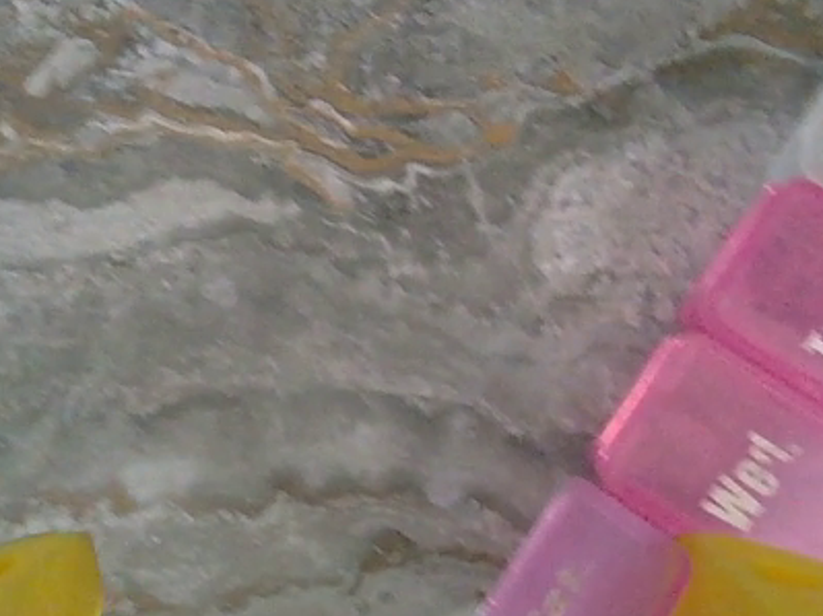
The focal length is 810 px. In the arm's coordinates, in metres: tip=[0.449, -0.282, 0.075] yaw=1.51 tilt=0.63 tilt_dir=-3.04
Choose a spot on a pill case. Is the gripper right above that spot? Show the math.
Pill case: pixel (793, 378)
Spot straight below the gripper: (415, 523)
Offset right in the picture ~ 0.059 m
Offset up in the picture ~ 0.025 m
Picture right, in the arm's axes = (cos(yaw), sin(yaw)) = (cos(1.51), sin(1.51)) = (0.061, 0.998)
Picture up, in the arm's axes = (-sin(yaw), cos(yaw)) = (-0.998, 0.061)
Move = offset right * picture right + offset up * picture up = 0.059 * (0.061, 0.998) + 0.025 * (-0.998, 0.061) = (-0.021, 0.060) m
Target = tip + move = (0.449, -0.282) + (-0.021, 0.060) = (0.428, -0.222) m
Distance to move = sqrt((-0.021)**2 + 0.060**2) = 0.064 m
Lined up (within 0.02 m)? 0.064 >= 0.02, so no
